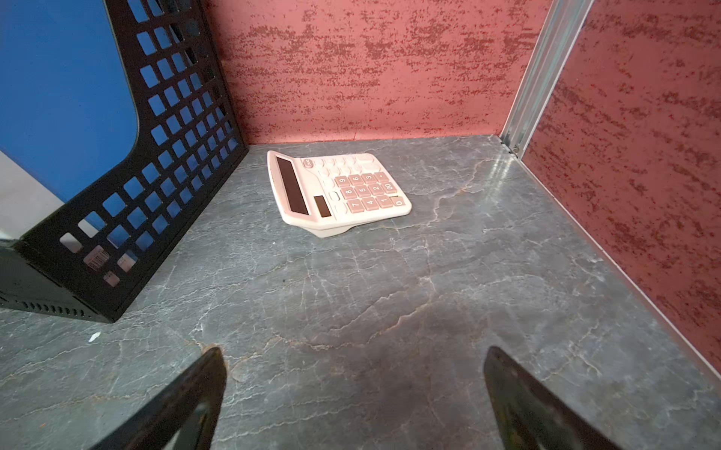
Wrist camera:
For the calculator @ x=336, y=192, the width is 5.8 in.
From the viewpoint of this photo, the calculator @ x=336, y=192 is 11.2 in away.
